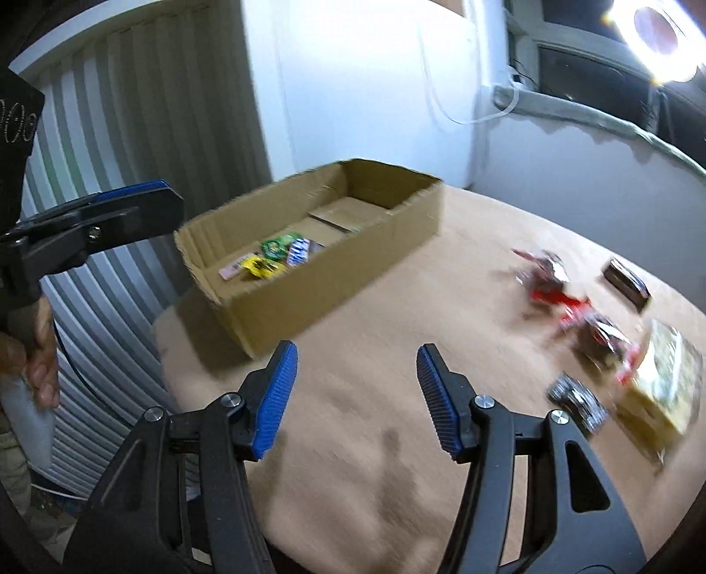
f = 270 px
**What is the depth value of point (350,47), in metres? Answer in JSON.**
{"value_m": 0.283}

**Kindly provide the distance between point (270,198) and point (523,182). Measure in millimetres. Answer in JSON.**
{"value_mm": 683}

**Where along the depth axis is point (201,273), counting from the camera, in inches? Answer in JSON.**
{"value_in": 10.4}

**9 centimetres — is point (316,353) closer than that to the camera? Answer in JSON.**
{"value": false}

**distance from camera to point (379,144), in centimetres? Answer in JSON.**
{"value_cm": 41.5}

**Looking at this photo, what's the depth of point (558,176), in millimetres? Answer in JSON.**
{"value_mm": 531}

